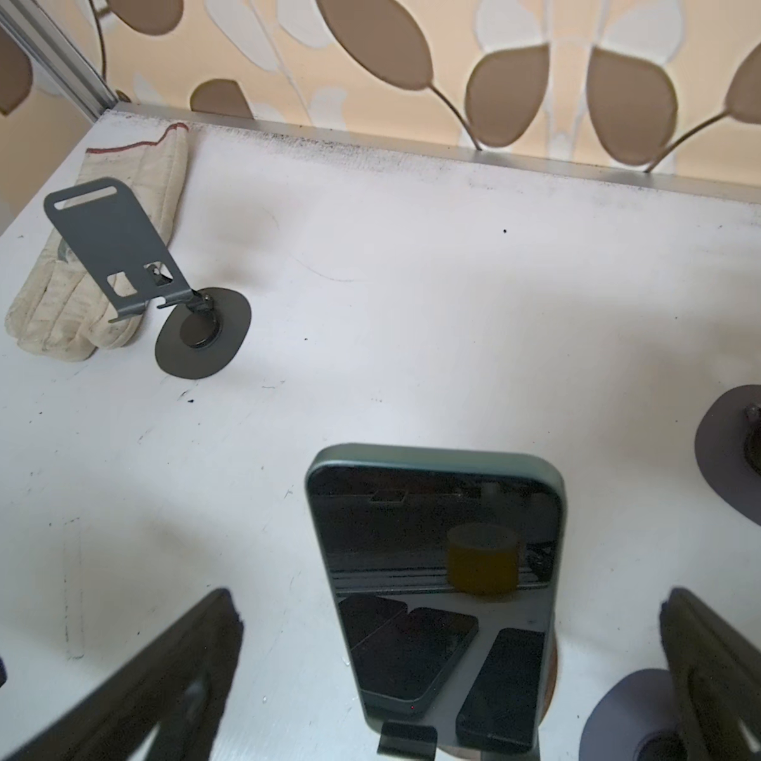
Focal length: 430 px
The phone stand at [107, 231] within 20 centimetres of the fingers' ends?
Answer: no
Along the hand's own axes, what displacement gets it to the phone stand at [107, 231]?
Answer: left by 22.9 centimetres, up by 4.0 centimetres, forward by 23.1 centimetres
